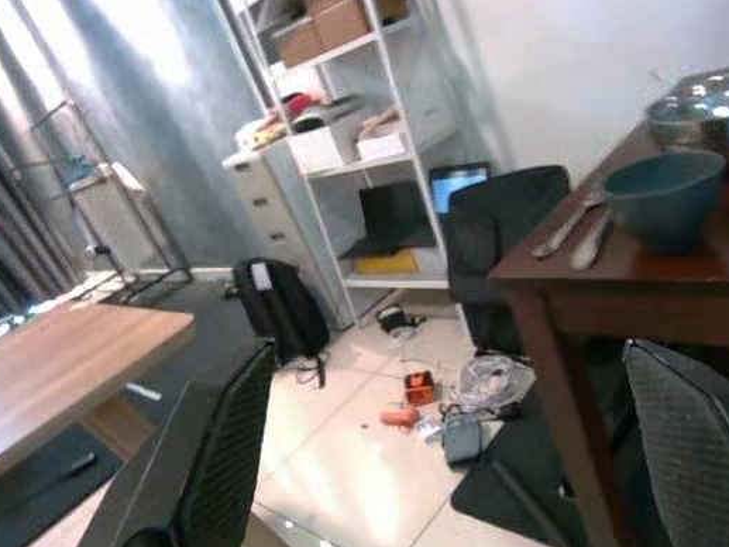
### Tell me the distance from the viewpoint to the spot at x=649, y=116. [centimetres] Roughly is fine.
59 centimetres

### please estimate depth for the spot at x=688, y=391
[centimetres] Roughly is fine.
9 centimetres

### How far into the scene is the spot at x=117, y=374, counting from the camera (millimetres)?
669 millimetres

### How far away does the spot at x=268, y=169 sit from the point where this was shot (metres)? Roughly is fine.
1.76 metres

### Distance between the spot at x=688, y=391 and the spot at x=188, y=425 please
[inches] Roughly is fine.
3 inches

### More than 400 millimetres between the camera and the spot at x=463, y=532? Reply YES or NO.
YES

